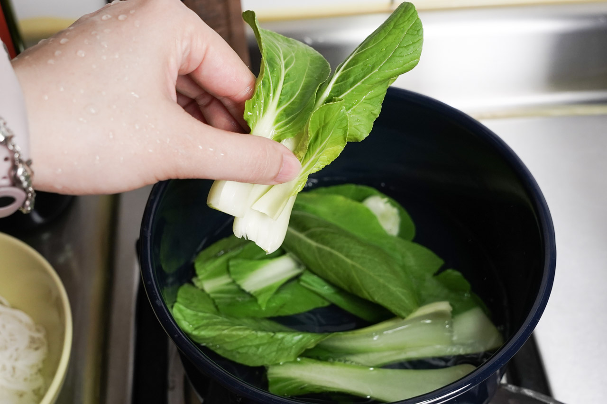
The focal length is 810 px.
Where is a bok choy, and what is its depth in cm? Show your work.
Location: (313, 113)
Edges: (235, 233), (406, 2)
Span in the image = sqrt((406 - 235)**2 + (233 - 2)**2) = 287 px
Actual span ~ 12.0 cm
Depth = focal length * actual span / span in the image = 810 * 12.0 / 287 = 33.9 cm
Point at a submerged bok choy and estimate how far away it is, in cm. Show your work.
Location: (332, 298)
Edges: (181, 285), (497, 329)
Span in the image = sqrt((497 - 181)**2 + (329 - 285)**2) = 319 px
Actual span ~ 14.1 cm
Depth = focal length * actual span / span in the image = 810 * 14.1 / 319 = 35.8 cm
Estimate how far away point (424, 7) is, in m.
0.481
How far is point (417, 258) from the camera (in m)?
0.377
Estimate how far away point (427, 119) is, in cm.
36.9
